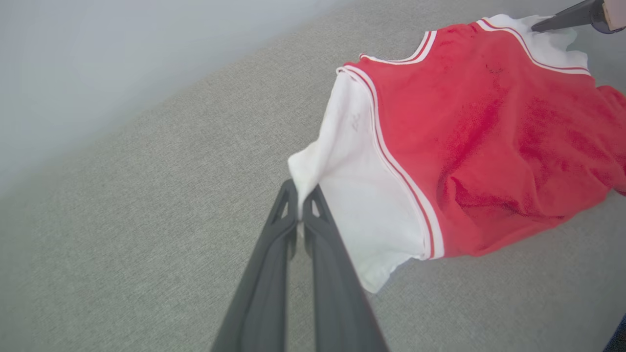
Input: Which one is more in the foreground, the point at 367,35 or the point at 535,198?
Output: point at 535,198
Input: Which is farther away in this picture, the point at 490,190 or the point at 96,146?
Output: point at 96,146
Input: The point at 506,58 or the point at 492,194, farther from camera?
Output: point at 506,58
